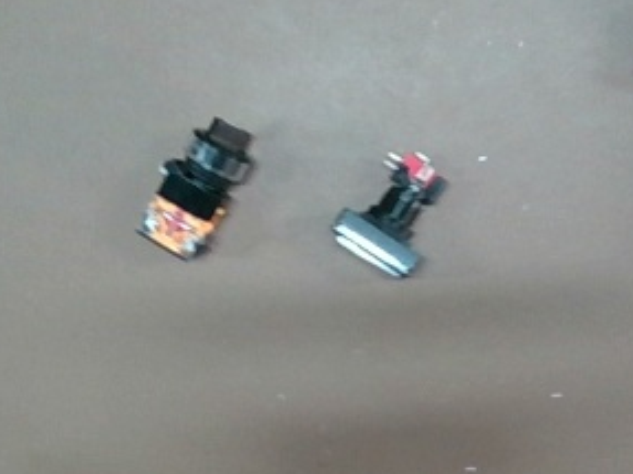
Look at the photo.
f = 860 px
Depth reading at the point at (x=5, y=179), in inches? A rough figure will do. Digits only.
20
distance camera the point at (x=603, y=225)
Measure in inches. A rough figure will do. Digits only.
19
The point at (x=334, y=296) — depth, in inches? A rough figure will do. Digits only.
20
How far away from the viewer does the point at (x=406, y=450) sit, in inches? A rough figure will do. Digits only.
20
